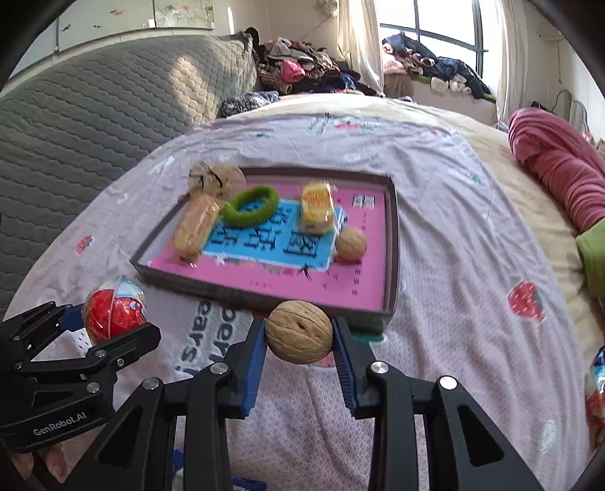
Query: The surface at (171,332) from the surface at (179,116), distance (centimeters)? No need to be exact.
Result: 97 centimetres.
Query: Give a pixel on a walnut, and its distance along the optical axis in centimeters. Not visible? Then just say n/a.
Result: (298,332), 10 centimetres
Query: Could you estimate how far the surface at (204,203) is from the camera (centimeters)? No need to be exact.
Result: 27 centimetres.
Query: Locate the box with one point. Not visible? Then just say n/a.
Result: (265,298)
